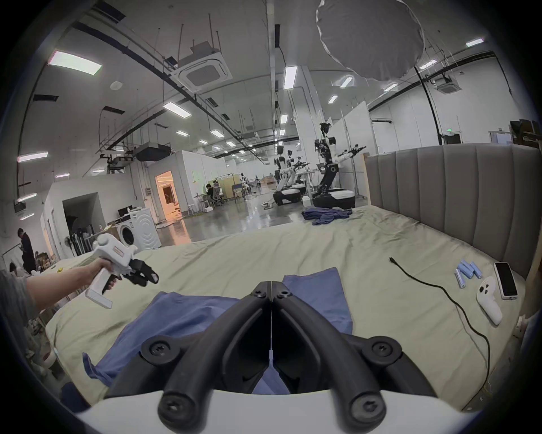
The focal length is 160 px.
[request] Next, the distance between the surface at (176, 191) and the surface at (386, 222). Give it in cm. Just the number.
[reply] 805.2
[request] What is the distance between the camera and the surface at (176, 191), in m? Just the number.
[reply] 6.786
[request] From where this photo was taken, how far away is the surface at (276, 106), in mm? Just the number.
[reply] 6403
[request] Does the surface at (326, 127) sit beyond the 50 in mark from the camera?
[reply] yes
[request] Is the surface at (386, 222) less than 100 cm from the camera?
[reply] yes
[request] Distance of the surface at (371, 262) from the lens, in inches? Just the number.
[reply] 17.4
